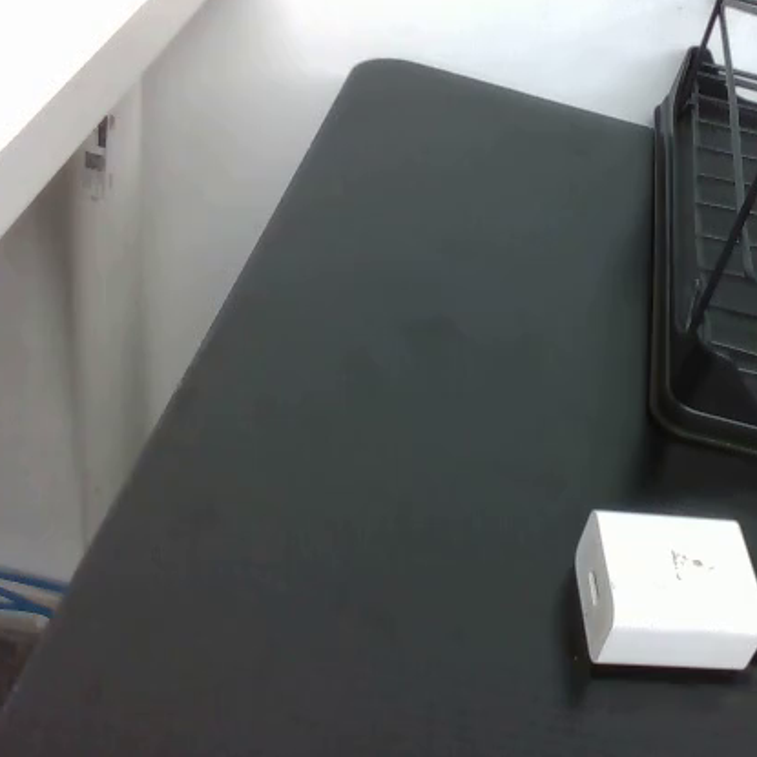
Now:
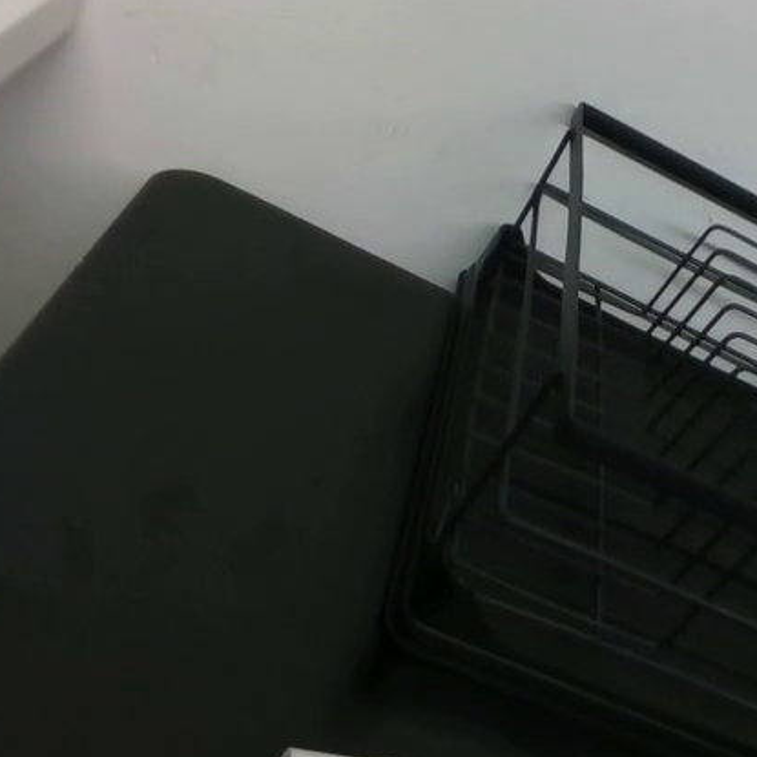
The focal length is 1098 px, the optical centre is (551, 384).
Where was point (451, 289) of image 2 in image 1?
[649, 124]
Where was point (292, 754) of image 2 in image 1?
[598, 515]
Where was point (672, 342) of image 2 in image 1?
out of view
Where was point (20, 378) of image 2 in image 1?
[284, 249]
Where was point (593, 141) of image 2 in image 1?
out of view
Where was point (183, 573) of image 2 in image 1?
[462, 390]
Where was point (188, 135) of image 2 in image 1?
[375, 28]
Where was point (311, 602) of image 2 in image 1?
[581, 404]
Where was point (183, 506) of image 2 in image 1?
[448, 336]
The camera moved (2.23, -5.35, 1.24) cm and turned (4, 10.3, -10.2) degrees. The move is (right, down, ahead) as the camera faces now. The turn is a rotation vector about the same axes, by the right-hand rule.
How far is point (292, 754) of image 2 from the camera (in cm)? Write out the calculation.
Match in image 1: (598, 515)
Lens distortion: small
Without the rotation = (598, 515) rotated by (-4, -10.3, 10.2) degrees = (368, 584)
Disparity in y = 584 - 754 = -170 px
Pixels from centre = 584 - 384 = 200 px
Depth = (focal length × move down - pixels from centre × move ahead) / disparity = (1098 × (-5.35) - 200 × 1.24) / (-170) = (-5874.3 - 248) / (-170) = -6122.3 / (-170) = 36.0 cm
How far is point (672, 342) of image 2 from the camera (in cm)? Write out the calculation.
Match in image 1: out of view, so can't triangulate
Depth ≈ 73.9 cm
